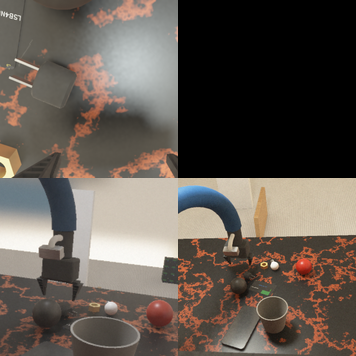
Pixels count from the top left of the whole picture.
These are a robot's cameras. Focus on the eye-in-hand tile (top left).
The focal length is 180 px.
**What's the distance from the claw tips to the nut?**
8.2 cm.

